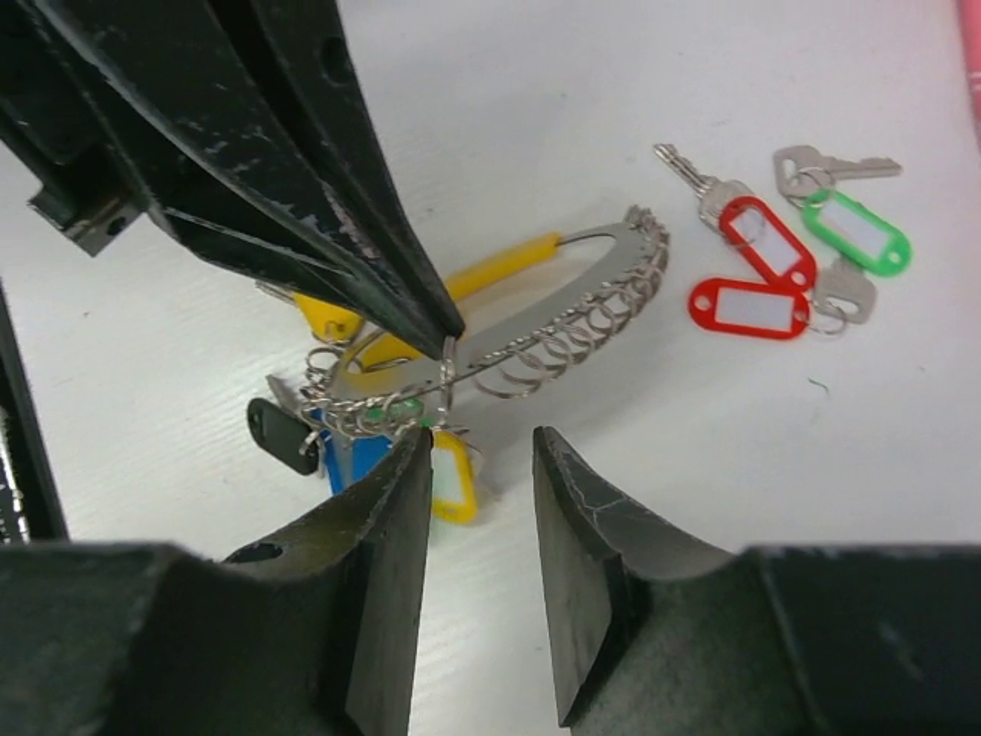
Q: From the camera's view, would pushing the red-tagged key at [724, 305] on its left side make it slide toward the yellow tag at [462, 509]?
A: no
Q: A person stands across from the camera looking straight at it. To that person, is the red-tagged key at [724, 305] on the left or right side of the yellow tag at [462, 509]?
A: left
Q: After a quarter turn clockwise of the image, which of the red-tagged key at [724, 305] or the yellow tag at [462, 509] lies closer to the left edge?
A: the yellow tag
